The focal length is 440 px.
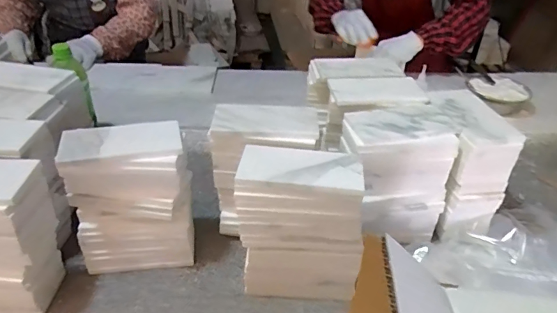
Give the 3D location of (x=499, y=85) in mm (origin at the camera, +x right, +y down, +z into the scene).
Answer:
(569, -182, 1125)

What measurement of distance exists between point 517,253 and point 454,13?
0.801 meters

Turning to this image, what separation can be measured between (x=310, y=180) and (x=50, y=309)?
39.4 cm

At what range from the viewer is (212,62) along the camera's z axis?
5.808 feet

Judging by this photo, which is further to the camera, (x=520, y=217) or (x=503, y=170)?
(x=520, y=217)

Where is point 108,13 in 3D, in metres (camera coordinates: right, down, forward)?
(-0.570, -0.482, 1.466)

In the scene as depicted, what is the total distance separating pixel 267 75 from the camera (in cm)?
116.8

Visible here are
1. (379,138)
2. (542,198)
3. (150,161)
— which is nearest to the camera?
(150,161)

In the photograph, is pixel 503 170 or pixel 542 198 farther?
pixel 542 198

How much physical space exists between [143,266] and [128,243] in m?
0.047

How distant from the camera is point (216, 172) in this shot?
25.27 inches

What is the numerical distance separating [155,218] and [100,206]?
0.257 feet

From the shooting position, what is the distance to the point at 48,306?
1.919 ft

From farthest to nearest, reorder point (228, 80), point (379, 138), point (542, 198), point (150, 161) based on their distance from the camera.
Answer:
point (228, 80) → point (542, 198) → point (379, 138) → point (150, 161)

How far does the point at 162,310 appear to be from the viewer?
585mm

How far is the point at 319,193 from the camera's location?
0.507 metres

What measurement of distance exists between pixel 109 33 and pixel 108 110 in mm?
437

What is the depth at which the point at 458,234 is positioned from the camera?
0.705 meters

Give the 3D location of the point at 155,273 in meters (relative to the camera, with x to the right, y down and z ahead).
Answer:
(-0.180, 0.171, 0.638)

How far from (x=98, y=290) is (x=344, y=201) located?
1.199 feet

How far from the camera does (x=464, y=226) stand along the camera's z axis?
2.235 ft

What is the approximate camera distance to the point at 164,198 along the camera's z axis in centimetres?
57.7
